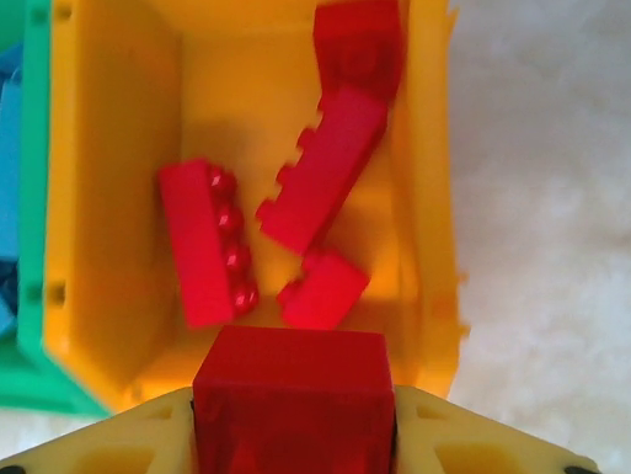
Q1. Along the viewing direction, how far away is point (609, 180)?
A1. Its depth is about 0.196 m.

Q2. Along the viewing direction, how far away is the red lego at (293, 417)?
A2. Its depth is about 0.075 m.

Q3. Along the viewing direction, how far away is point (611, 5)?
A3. Its depth is about 0.197 m.

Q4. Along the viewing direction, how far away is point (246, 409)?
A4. Its depth is about 0.075 m.

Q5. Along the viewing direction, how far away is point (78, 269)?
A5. Its depth is about 0.146 m.

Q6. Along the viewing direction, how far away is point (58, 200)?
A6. Its depth is about 0.144 m.

